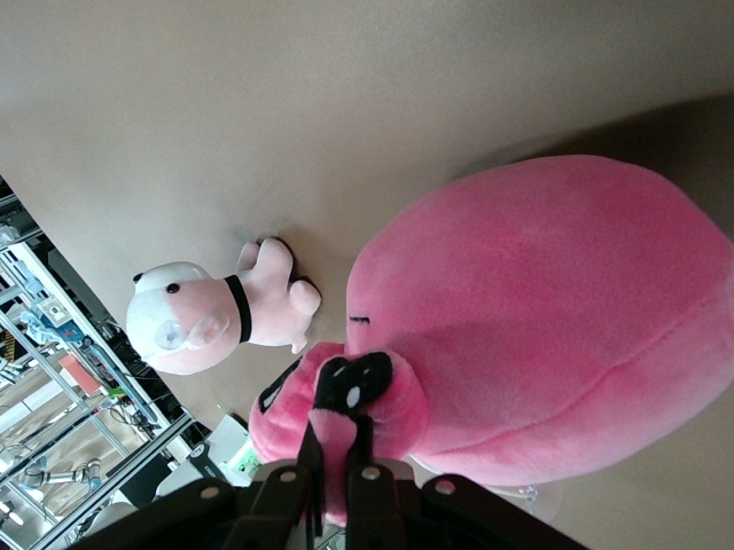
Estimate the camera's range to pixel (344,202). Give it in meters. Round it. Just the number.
0.38
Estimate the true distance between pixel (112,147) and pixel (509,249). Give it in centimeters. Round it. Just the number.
66
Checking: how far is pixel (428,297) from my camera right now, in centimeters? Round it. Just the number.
18
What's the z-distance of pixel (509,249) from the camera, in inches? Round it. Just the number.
7
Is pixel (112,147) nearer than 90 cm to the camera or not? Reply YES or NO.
YES.
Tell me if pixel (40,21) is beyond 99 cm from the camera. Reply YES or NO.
NO.
